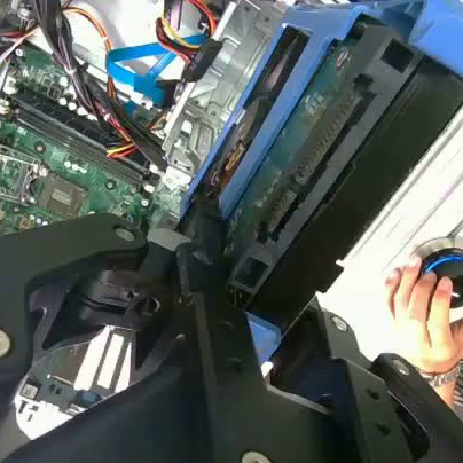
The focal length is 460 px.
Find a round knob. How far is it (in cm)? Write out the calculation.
Location: (447, 257)
Edges: (438, 238), (461, 305)
Size in pixels = √((461 - 438)² + (305 - 238)²) = 71 px
Actual size ≈ 7.7 cm
Distance = focal length × actual size / size in pixels = 460 × 7.7 / 71 = 49.9 cm
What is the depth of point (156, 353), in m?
0.105
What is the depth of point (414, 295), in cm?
49.0
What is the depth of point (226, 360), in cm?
8.1
